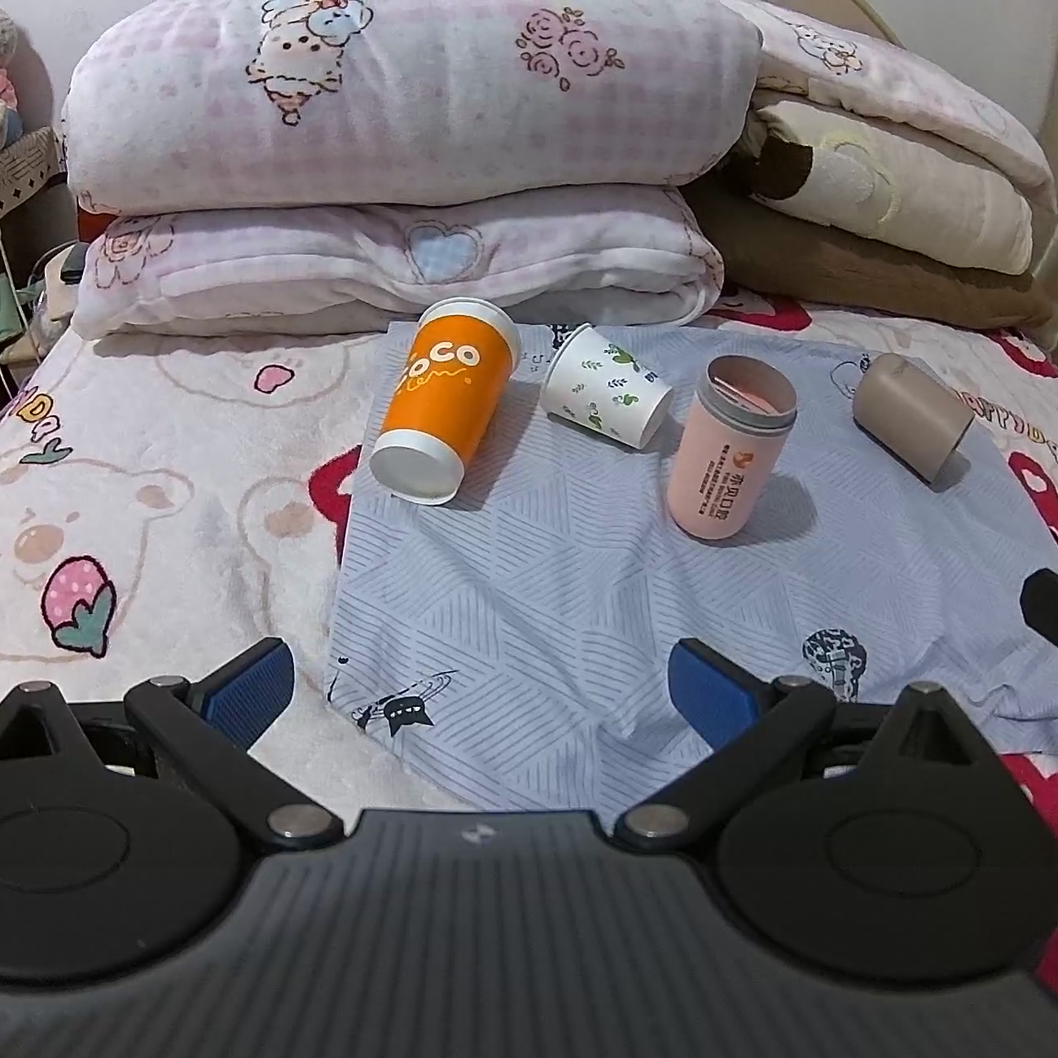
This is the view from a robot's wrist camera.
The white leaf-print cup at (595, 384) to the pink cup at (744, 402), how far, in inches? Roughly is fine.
5
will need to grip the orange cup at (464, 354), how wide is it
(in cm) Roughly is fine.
7
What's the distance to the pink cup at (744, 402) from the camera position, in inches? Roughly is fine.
13
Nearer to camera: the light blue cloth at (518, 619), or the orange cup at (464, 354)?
light blue cloth
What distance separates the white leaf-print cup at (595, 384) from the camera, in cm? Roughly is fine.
42
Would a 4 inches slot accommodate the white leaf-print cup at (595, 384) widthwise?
yes
